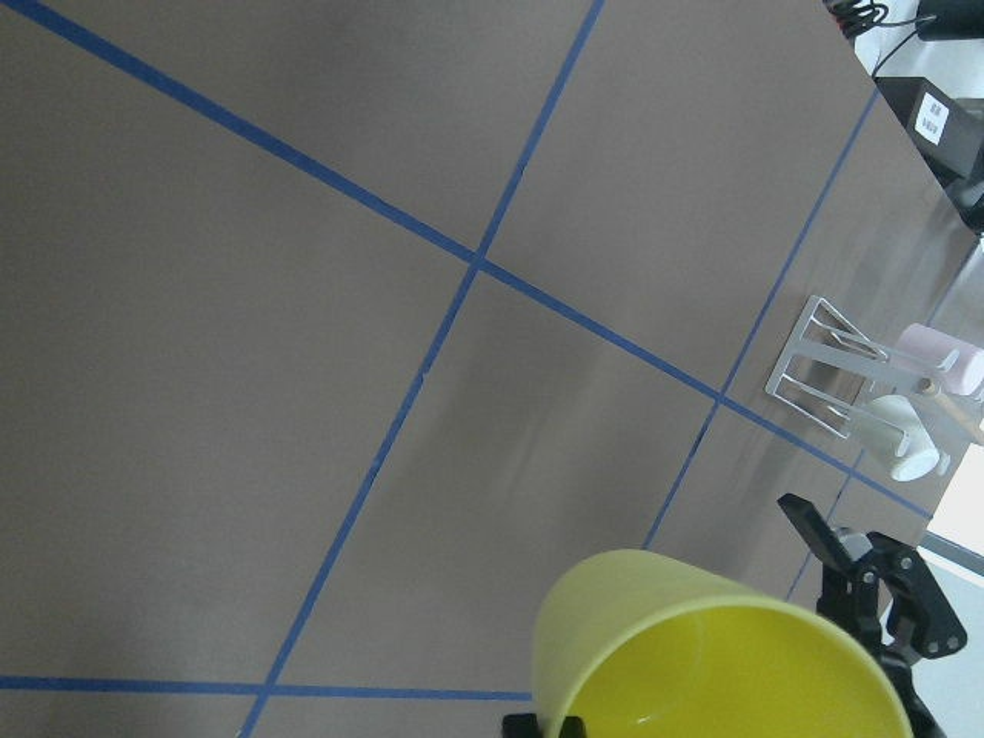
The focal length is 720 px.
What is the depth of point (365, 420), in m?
0.563
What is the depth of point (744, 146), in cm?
71.7
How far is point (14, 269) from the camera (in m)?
0.401
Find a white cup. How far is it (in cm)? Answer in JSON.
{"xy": [889, 414], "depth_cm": 84.2}
